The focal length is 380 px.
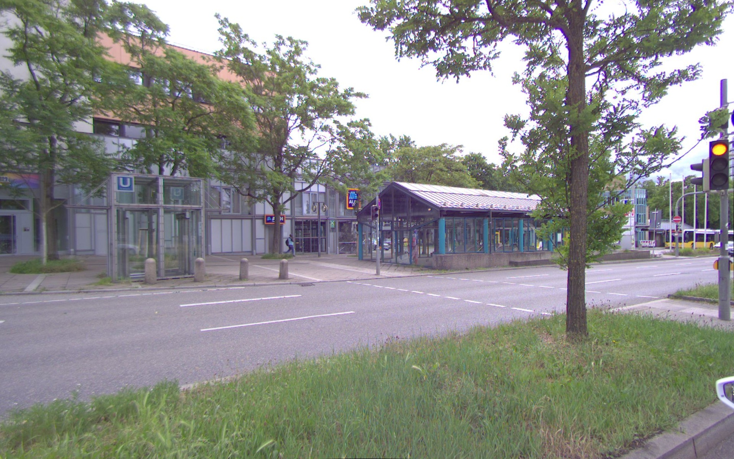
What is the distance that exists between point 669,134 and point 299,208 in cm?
2937

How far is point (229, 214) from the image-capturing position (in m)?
28.4

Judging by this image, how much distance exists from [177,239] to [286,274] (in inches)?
179

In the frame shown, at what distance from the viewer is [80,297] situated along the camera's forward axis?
381 inches

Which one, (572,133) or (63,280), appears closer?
(572,133)

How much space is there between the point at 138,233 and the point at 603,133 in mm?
22573

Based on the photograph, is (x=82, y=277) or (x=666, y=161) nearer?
(x=666, y=161)

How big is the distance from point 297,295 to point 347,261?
11277mm

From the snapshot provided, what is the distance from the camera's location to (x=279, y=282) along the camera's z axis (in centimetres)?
1316

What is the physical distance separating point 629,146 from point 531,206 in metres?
1.49

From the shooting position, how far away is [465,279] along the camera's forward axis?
1371 cm

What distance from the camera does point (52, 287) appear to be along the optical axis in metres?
10.9

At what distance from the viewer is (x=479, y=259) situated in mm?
20413

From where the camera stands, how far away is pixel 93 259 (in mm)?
18886

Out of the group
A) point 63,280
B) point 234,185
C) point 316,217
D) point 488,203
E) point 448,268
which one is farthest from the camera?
point 316,217

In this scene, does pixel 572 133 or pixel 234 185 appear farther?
pixel 234 185

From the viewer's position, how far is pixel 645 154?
431 cm

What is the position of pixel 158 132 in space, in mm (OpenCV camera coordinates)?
(-9824, -4447, 17452)

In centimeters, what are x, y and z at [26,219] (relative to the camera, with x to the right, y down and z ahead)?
(-1990, -70, 2183)

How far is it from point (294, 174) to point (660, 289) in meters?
21.6

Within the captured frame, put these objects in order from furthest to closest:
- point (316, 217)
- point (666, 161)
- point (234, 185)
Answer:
point (316, 217) > point (234, 185) > point (666, 161)

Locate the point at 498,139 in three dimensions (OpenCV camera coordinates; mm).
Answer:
(1762, -1217, 5145)

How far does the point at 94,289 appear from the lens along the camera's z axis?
1105 cm
